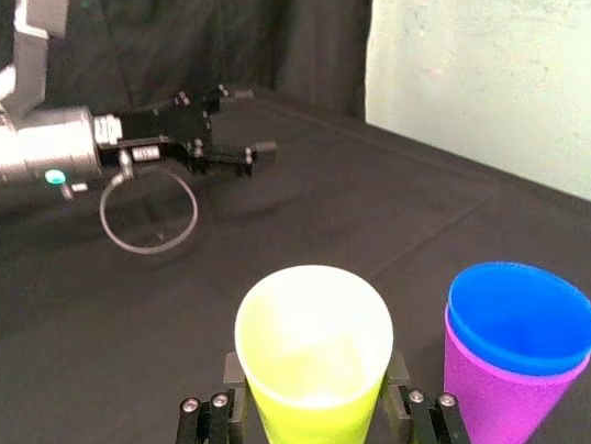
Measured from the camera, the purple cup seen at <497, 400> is 7.8 in away.
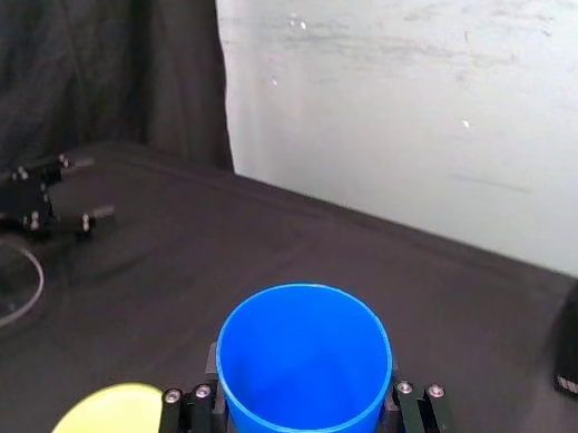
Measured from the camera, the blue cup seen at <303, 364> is 7.4 in away.
